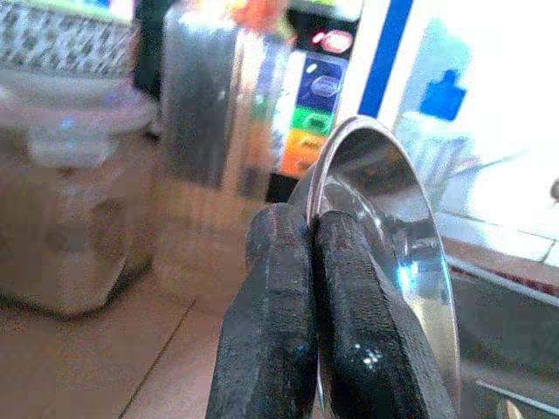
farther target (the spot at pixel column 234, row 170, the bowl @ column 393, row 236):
spot at pixel column 234, row 170
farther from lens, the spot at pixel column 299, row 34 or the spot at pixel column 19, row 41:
spot at pixel column 299, row 34
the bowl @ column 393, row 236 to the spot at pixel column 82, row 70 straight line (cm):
19.6
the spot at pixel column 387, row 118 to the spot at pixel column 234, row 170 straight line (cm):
12.6
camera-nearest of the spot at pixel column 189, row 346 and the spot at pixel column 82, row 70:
spot at pixel column 82, row 70
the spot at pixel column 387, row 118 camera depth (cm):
27.3
